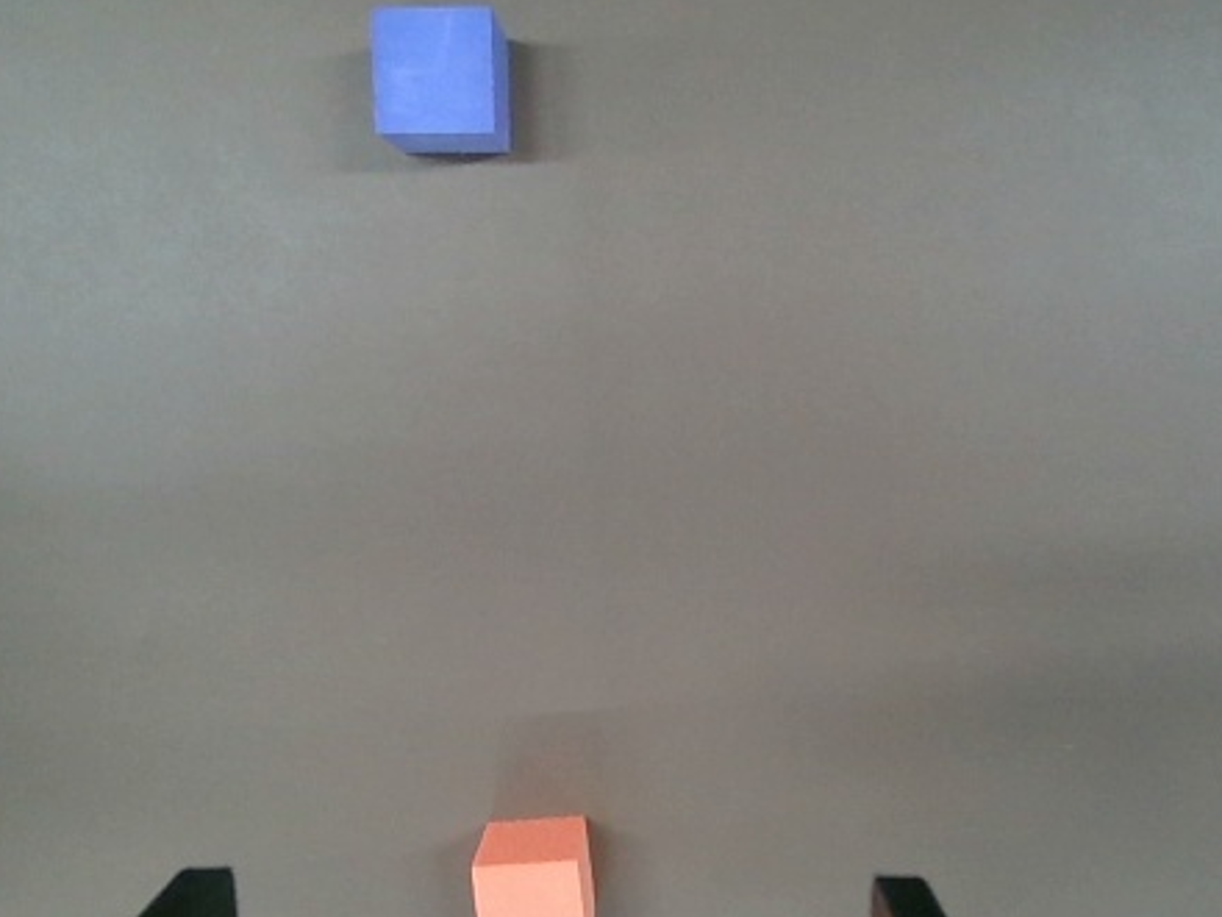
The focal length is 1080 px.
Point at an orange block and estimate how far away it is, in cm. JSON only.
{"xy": [534, 893], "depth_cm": 60.4}
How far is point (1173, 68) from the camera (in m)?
0.58
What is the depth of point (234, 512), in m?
0.62
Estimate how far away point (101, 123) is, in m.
0.58
